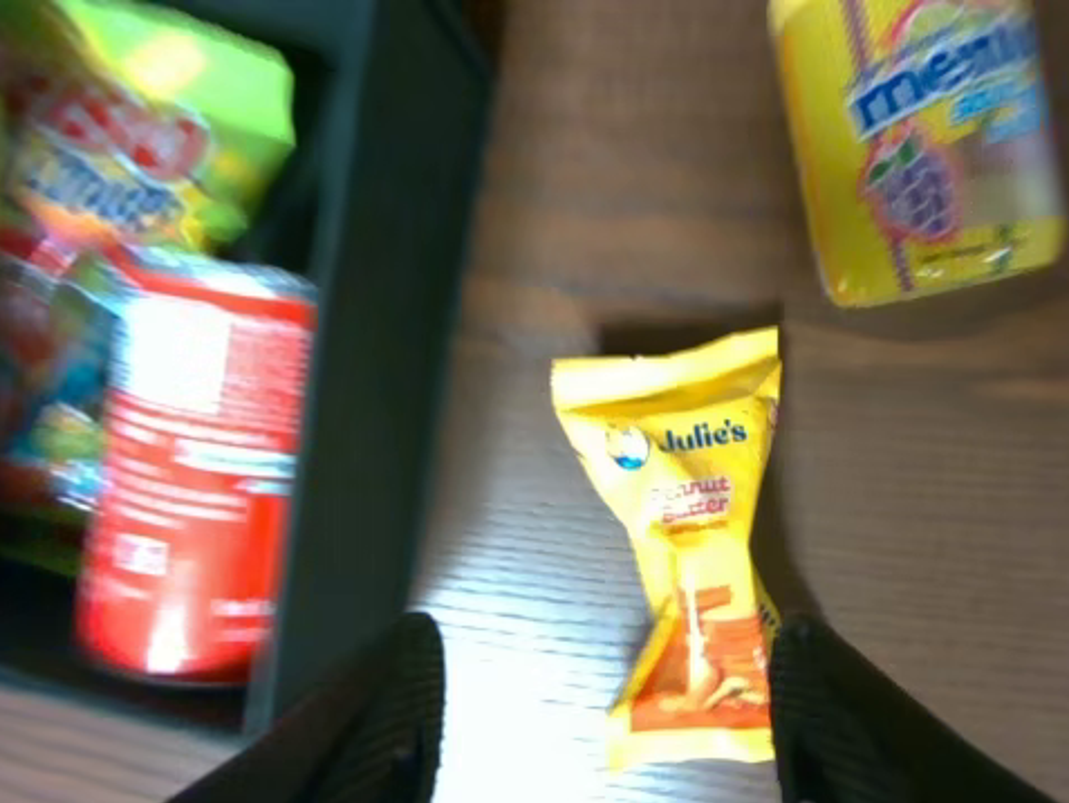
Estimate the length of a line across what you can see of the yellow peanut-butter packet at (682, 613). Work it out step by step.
Physical size ≈ 11.5 cm
Opposite edges: (664, 356), (693, 758)
Size in the image = √((693 − 664)² + (758 − 356)²) = 403 px
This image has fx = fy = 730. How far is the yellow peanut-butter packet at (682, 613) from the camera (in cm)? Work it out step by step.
Depth = focal length × physical size ÷ size in the image = 730 × 11.5 ÷ 403 = 20.8 cm
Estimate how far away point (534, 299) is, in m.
0.228
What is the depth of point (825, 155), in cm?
17.3
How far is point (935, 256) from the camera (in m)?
0.159
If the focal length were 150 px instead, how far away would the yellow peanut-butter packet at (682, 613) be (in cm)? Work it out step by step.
Depth = focal length × physical size ÷ size in the image = 150 × 11.5 ÷ 403 = 4.3 cm
